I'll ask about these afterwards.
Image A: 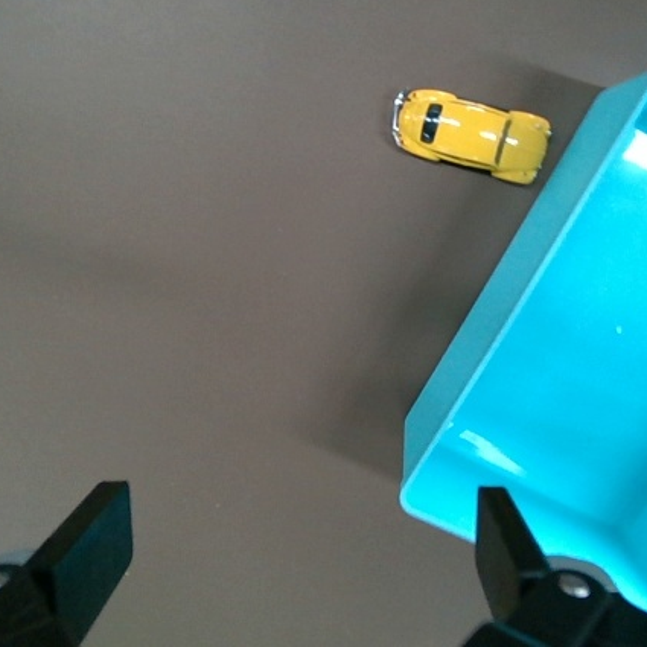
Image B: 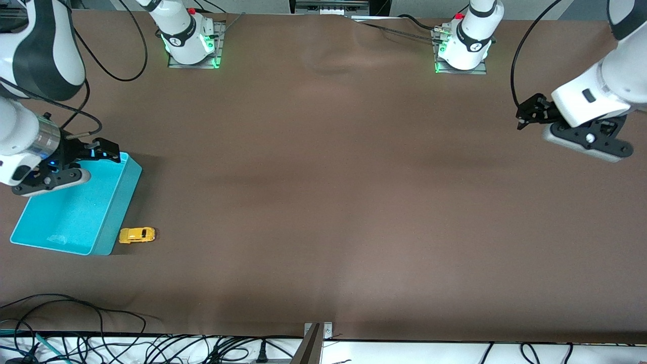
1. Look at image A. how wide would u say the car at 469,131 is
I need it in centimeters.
4.3
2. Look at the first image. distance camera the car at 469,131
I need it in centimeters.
39.2
